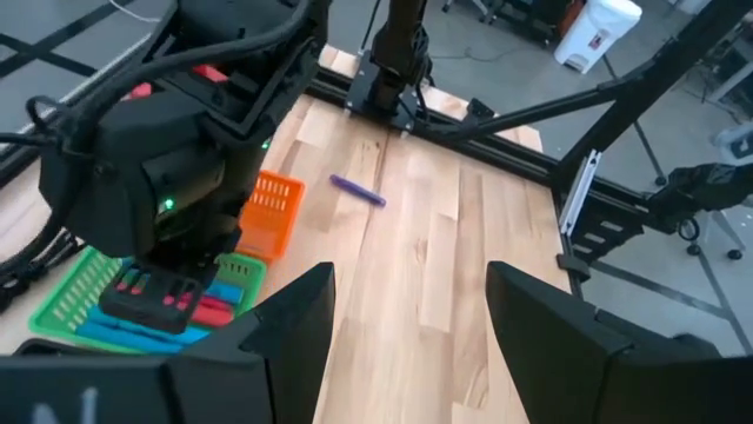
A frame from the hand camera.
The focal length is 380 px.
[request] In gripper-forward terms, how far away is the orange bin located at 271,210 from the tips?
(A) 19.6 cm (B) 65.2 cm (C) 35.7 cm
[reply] (C)
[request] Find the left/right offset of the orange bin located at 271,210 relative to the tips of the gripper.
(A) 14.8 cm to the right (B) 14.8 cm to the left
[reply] (B)
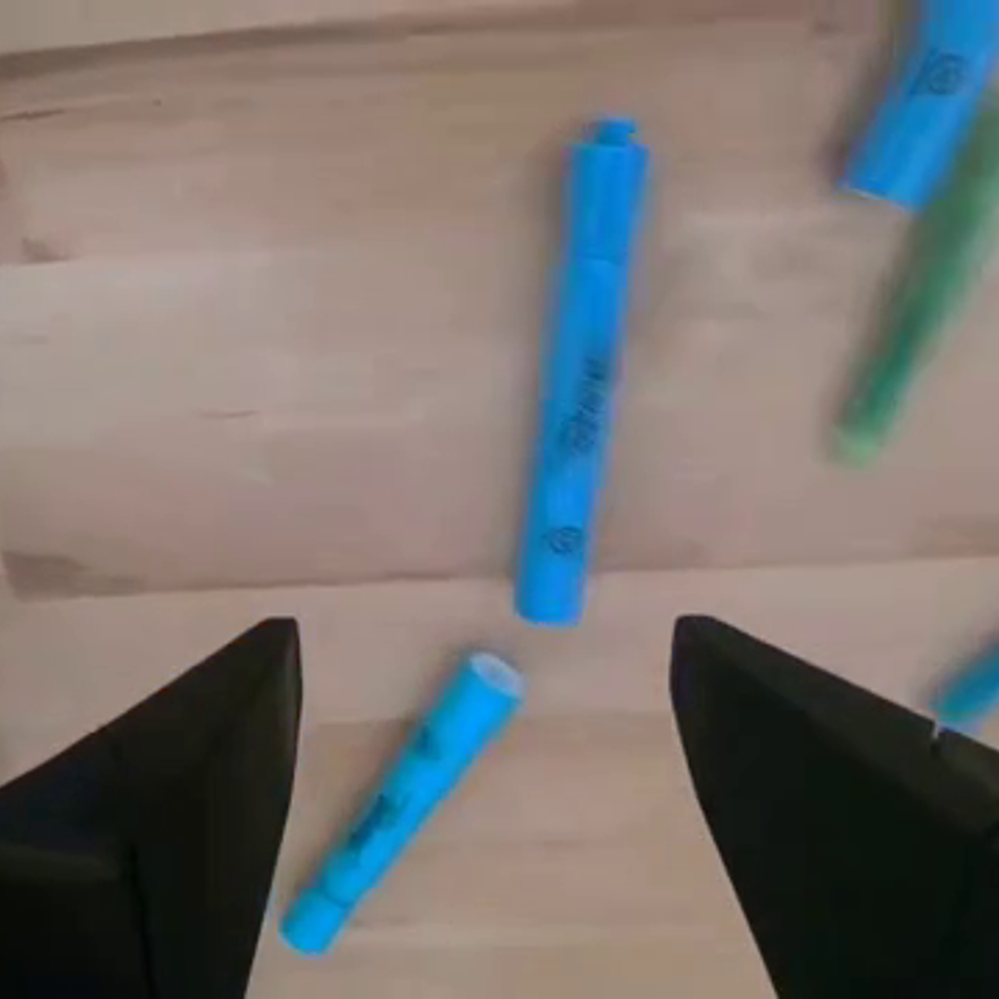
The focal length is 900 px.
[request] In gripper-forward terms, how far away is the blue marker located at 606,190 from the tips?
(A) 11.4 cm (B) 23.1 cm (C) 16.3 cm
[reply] (A)
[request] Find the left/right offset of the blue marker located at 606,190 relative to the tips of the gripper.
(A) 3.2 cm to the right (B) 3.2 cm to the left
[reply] (A)
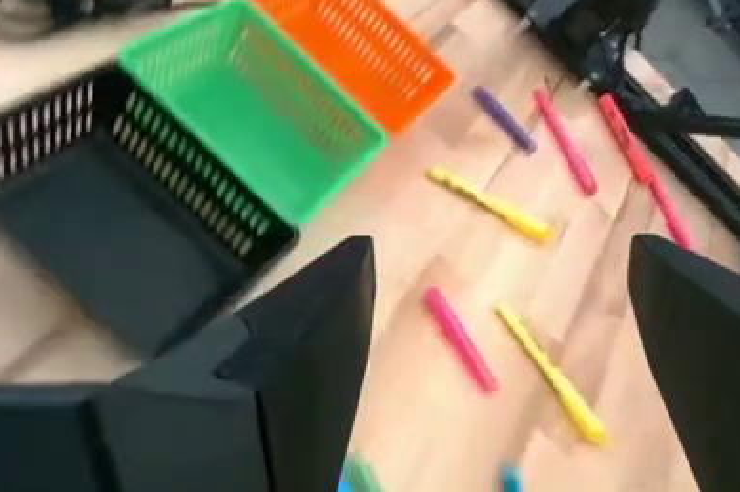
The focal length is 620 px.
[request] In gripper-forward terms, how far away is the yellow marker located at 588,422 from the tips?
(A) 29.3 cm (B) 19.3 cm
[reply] (A)
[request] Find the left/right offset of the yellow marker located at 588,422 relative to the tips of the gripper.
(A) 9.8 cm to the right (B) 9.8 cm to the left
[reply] (A)
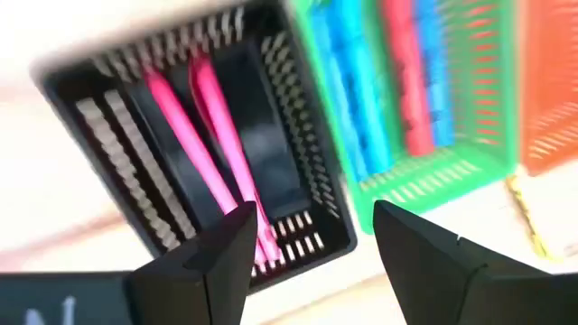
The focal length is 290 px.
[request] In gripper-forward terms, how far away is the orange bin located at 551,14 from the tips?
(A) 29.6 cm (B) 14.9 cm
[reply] (B)
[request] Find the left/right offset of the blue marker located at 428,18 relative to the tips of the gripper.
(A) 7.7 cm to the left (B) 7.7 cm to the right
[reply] (B)
